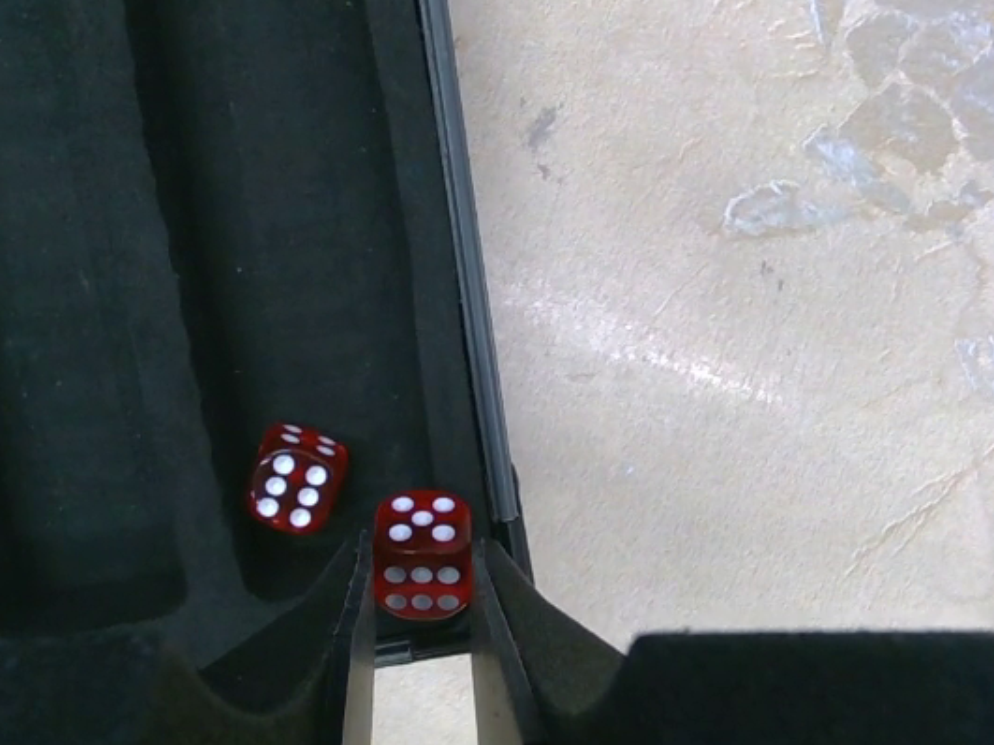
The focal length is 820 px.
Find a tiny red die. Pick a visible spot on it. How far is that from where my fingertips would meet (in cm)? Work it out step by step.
Where the fingertips would meet: pixel (424, 551), depth ≈ 14.6 cm
Tiny red die: pixel (298, 476), depth ≈ 16.3 cm
Forward = object depth − fingertip depth = 16.3 − 14.6 = 1.7 cm
Right of the fingertips ≈ -2.5 cm
Down from the fingertips ≈ -1.1 cm
Total distance = √(forward² + right² + down²) = √(1.7² + (-2.5)² + (-1.1)²) = 3.2 cm
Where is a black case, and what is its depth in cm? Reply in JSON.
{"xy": [51, 274], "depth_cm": 16.9}
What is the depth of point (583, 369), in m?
0.212
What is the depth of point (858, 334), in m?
0.214
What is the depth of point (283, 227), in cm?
17.2
